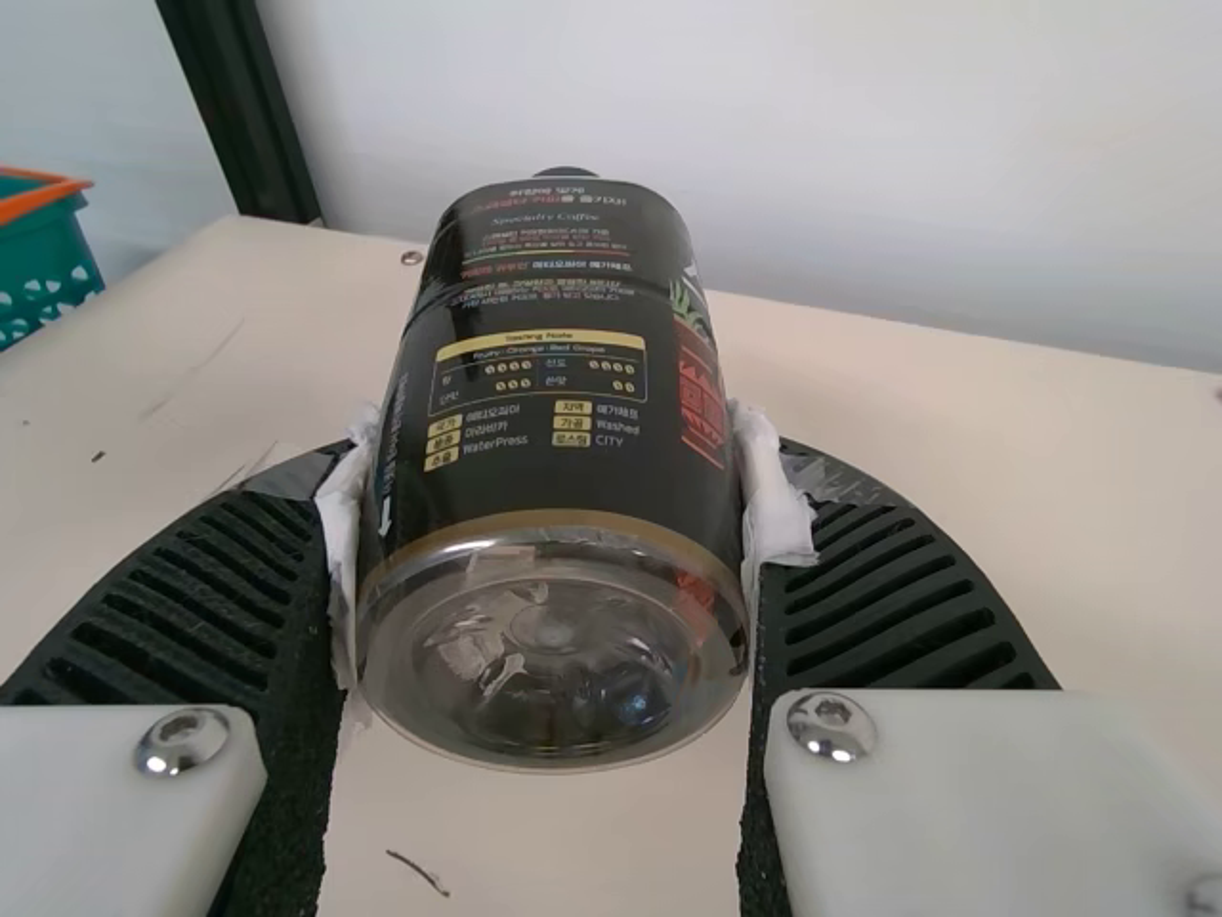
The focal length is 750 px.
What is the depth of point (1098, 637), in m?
0.24
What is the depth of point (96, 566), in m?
0.30
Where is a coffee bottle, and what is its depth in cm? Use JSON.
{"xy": [554, 381], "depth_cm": 10.3}
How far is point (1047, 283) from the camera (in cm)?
39.0
